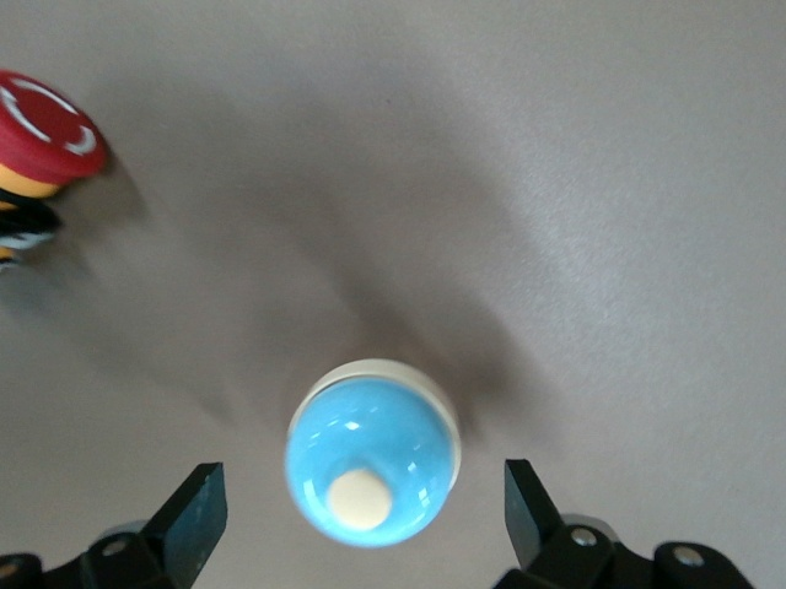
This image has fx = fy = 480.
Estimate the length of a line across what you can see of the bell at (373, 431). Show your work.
Physical size ≈ 6.2 cm
Opposite edges: (373, 360), (373, 547)
Size in the image = 547 − 360 = 187 px
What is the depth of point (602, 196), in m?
0.158
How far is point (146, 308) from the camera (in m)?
0.182
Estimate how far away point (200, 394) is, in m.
0.188
